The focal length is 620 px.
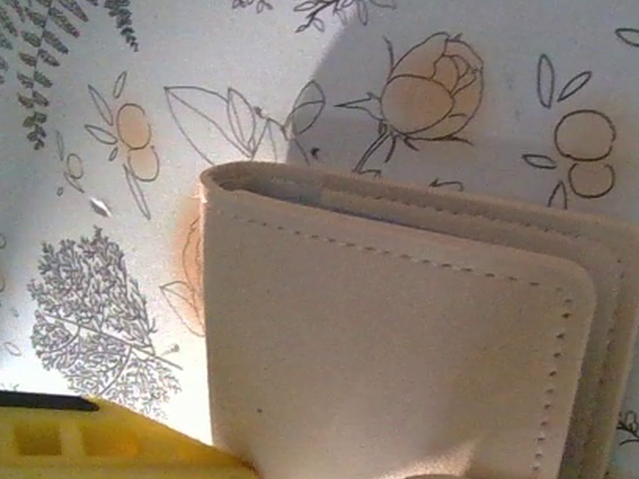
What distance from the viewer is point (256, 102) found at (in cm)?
12.3

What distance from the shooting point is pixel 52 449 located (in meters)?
0.118

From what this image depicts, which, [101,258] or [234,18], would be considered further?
[101,258]

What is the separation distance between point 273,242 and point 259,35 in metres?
0.043

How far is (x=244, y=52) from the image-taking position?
122mm

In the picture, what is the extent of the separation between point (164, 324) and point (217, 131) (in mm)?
52

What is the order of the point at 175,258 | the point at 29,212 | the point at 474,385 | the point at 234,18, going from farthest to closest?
the point at 29,212 → the point at 175,258 → the point at 234,18 → the point at 474,385

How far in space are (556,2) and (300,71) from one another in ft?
0.154

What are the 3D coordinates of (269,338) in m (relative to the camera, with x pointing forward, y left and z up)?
(0.107, 0.009, -0.017)

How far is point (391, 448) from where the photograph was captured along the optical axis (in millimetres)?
99

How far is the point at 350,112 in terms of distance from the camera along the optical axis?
0.367 feet

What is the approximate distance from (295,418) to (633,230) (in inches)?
2.56

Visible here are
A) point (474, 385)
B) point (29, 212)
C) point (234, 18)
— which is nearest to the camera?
point (474, 385)

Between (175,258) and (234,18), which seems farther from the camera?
(175,258)

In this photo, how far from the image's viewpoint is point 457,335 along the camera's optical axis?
0.285 ft

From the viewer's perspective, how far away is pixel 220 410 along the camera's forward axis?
0.121 m

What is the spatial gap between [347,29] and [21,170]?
10.6cm

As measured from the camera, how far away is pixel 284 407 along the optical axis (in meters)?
0.110

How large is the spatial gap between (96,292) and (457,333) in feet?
0.365

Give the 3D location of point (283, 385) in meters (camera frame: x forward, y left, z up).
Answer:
(0.109, 0.006, -0.026)

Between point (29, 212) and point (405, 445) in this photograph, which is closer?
point (405, 445)

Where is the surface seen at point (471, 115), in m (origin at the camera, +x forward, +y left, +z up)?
(0.099, -0.025, 0.020)

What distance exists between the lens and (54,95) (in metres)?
0.157
